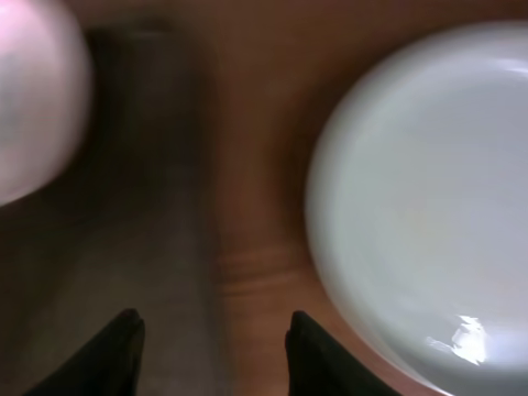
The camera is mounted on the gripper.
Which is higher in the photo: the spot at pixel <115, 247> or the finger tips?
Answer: the spot at pixel <115, 247>
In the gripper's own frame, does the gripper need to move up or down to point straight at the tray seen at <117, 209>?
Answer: down
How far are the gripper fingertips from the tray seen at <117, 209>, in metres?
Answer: 0.209 metres
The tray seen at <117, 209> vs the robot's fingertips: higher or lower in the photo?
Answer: higher
